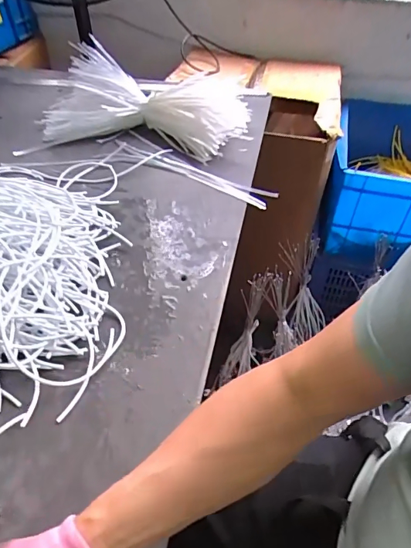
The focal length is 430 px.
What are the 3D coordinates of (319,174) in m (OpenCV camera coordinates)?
(0.283, -0.247, 1.080)

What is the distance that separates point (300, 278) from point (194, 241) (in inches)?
23.49

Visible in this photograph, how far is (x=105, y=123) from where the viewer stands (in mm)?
941

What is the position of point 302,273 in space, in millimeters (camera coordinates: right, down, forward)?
(274, -1, 1228)

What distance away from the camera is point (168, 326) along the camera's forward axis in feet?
1.98

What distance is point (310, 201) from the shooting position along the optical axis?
1128 mm

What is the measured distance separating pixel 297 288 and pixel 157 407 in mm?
851

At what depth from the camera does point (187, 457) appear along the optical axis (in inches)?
13.99

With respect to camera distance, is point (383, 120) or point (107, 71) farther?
point (383, 120)

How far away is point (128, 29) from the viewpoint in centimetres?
147.4

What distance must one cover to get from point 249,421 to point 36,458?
0.827 ft

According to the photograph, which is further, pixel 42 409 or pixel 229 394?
pixel 42 409

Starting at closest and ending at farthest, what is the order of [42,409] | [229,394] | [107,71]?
[229,394] → [42,409] → [107,71]

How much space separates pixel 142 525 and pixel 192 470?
0.06 meters

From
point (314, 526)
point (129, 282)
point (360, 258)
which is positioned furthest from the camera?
point (360, 258)

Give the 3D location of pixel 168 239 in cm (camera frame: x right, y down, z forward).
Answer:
(-6.1, -5.7, 72.0)

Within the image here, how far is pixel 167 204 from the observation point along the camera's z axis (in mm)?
797

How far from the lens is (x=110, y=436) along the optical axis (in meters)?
0.49

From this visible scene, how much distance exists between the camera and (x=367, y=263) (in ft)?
4.23

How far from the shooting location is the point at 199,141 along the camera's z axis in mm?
890

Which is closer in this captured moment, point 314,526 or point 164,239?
point 314,526

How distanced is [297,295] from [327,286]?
0.18 metres

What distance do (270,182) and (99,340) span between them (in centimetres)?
57.7
